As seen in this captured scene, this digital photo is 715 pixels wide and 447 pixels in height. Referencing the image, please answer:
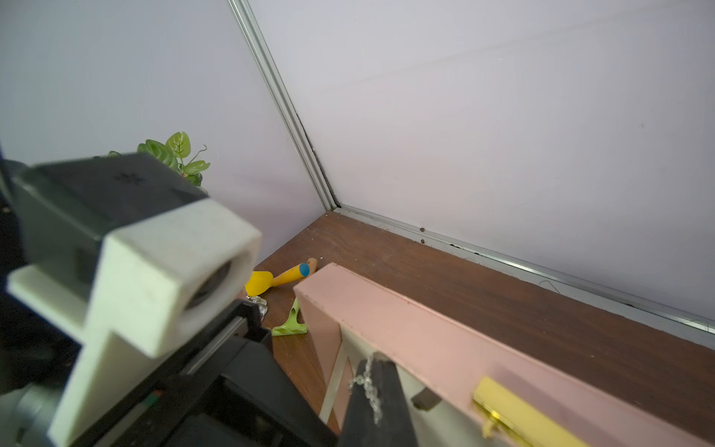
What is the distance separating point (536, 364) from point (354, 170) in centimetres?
54.2

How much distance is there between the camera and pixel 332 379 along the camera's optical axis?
0.153 m

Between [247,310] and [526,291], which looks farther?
[526,291]

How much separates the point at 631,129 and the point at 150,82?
717mm

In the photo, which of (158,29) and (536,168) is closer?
(536,168)

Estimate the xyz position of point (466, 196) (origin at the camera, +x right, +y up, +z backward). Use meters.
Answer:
(0.168, 0.042, -0.410)

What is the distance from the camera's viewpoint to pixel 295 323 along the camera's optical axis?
1.418 ft

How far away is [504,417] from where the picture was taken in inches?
2.96

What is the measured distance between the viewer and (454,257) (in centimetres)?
45.9

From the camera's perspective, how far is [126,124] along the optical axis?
0.463 meters

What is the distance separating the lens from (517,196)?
13.63 inches

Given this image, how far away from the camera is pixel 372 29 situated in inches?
14.54

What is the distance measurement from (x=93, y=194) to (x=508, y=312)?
0.415 m

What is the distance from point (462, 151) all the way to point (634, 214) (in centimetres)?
19.8

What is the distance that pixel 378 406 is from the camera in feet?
0.238

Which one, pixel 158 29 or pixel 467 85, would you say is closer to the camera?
pixel 467 85

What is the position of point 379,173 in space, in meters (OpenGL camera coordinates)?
(0.035, 0.101, -0.536)
